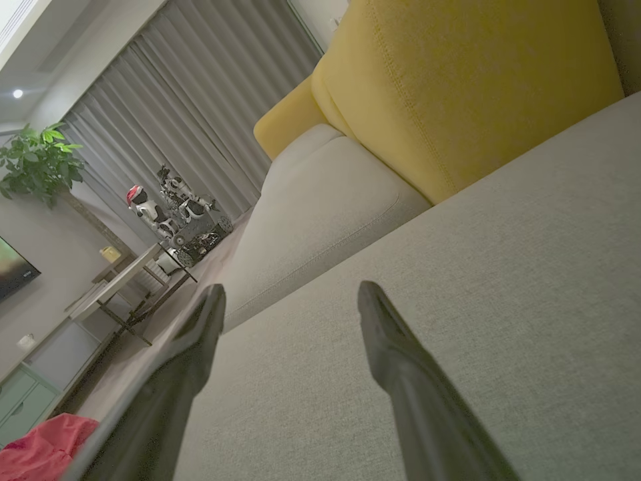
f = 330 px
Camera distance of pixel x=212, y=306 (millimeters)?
93 mm
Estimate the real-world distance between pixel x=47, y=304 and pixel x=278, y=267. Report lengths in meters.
2.86 m
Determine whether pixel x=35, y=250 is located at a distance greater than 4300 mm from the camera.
no
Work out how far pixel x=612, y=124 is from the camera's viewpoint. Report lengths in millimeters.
380 mm
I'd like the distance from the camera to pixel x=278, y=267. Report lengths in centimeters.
72 cm
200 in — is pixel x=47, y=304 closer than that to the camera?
yes
